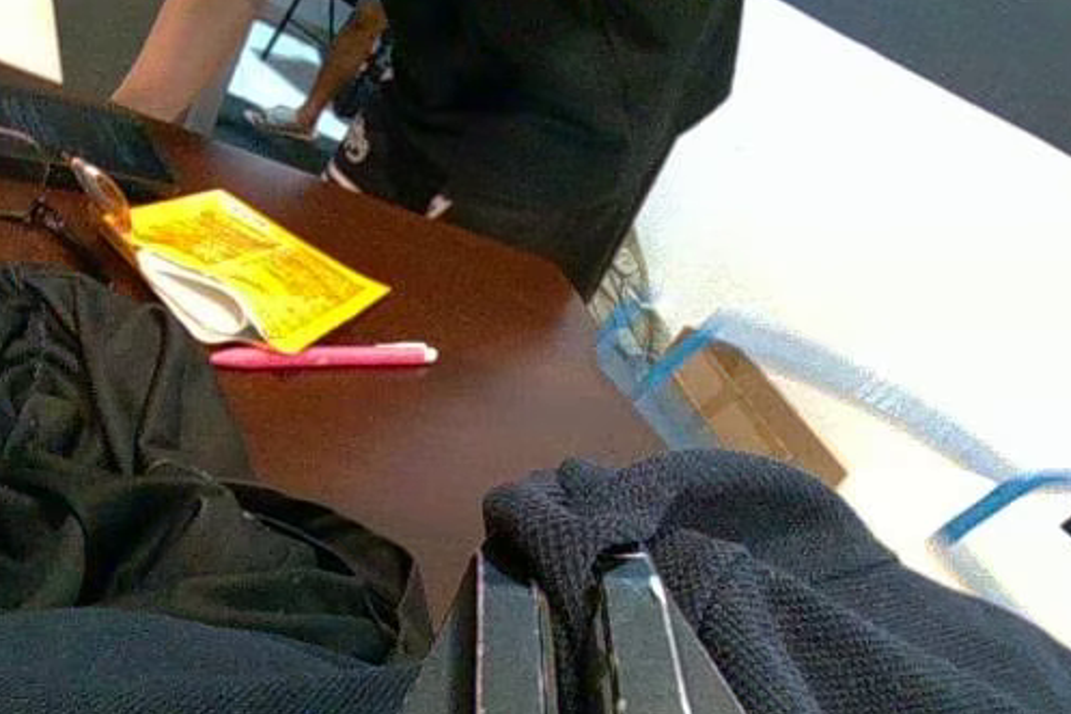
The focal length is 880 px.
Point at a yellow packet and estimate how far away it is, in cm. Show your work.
Location: (296, 294)
Edges: (140, 205), (341, 323)
Span in the image = √((341 − 140)² + (323 − 205)²) = 233 px
True span ≈ 11.7 cm
Distance = focal length × true span / span in the image = 880 × 11.7 / 233 = 44.2 cm
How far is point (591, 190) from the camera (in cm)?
85.8
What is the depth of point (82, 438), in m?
0.284
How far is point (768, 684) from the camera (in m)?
0.089
